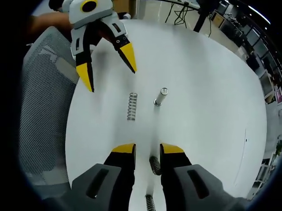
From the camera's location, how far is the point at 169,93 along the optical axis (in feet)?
0.639

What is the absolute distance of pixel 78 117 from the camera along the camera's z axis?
17.0 cm

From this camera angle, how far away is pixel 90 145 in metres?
0.154

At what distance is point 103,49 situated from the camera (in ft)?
0.747

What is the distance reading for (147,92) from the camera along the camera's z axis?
0.192 meters

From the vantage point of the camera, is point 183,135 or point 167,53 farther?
point 167,53

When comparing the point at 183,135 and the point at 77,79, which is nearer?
the point at 183,135

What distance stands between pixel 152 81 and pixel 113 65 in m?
0.107

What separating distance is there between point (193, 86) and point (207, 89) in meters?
0.047

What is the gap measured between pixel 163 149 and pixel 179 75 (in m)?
0.184

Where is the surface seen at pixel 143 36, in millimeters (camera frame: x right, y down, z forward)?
(-4, -224, 250)

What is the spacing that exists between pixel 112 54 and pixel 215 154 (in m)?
0.378

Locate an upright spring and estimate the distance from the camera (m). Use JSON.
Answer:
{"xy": [154, 165], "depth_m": 0.124}

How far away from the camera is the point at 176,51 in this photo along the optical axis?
0.235 metres

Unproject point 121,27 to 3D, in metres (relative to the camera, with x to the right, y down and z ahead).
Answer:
(-0.038, -0.129, 0.112)

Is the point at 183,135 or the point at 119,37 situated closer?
the point at 119,37

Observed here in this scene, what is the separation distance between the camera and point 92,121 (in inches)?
6.65

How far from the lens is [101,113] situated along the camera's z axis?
0.574ft
